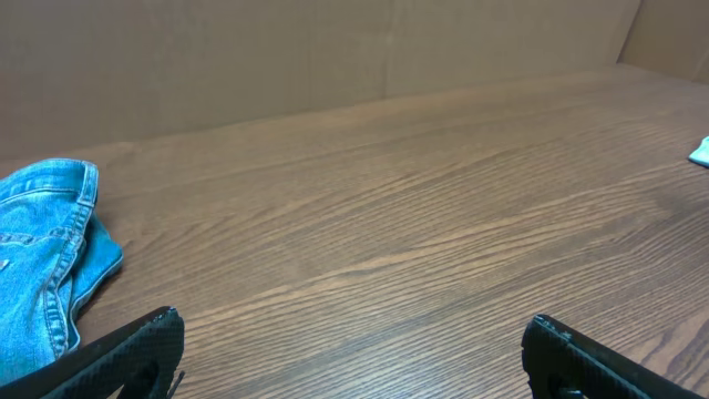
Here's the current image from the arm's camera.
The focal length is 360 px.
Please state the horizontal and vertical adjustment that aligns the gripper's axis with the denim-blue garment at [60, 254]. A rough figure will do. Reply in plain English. The alignment correction needed for the denim-blue garment at [60, 254] in the end effector's frame is 23cm to the left and 9cm down.
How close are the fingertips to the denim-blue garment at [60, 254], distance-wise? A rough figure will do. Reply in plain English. Measured at the fingertips, my distance to the denim-blue garment at [60, 254] is 30cm.
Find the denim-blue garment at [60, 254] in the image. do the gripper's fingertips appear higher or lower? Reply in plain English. The gripper's fingertips are lower in the image.
